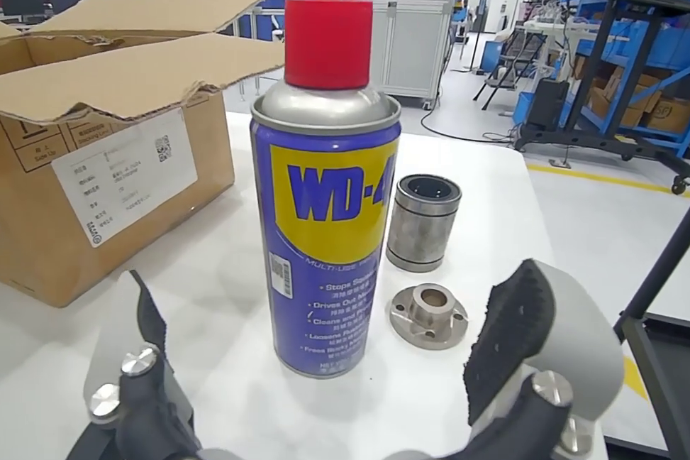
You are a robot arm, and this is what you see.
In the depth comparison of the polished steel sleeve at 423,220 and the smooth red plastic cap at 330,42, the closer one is the smooth red plastic cap.
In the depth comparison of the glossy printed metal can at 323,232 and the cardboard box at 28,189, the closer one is the glossy printed metal can.
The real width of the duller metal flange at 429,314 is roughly 1.8in.
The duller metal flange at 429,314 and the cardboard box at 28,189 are 10.8in apart.
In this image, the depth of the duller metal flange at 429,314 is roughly 9.1in.
